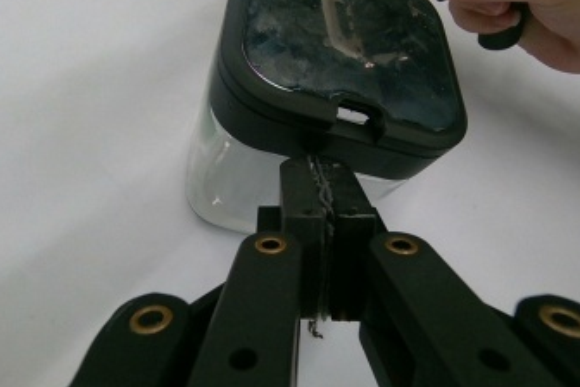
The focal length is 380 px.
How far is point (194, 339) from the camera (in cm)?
6.3
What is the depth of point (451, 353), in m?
0.05
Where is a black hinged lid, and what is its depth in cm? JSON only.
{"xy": [334, 42], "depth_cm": 11.5}
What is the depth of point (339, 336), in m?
0.15
